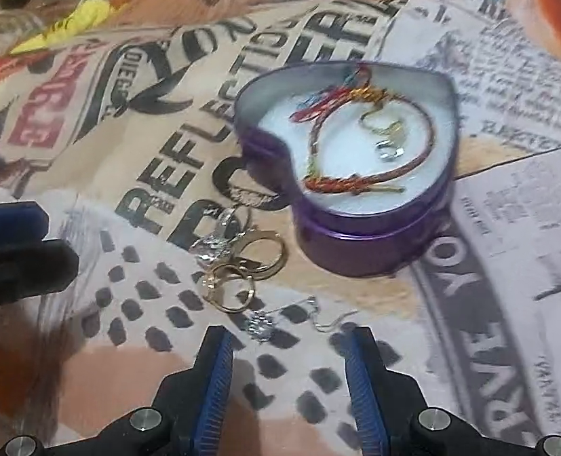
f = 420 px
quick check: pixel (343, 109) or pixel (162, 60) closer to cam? pixel (343, 109)
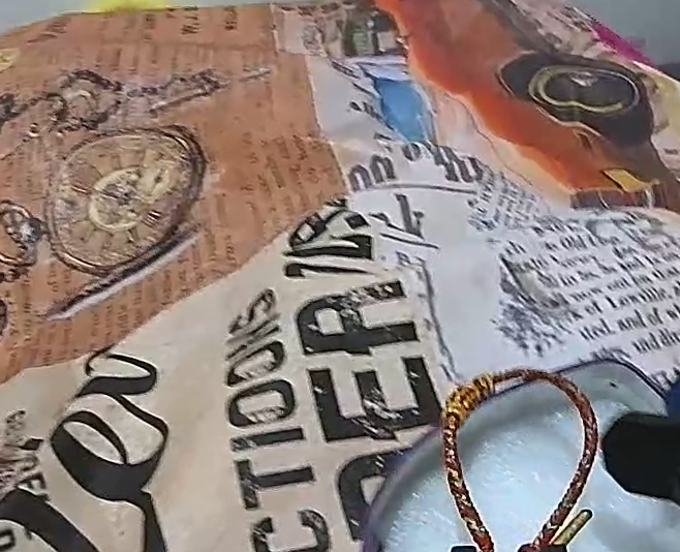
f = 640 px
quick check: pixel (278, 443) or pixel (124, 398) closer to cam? pixel (278, 443)
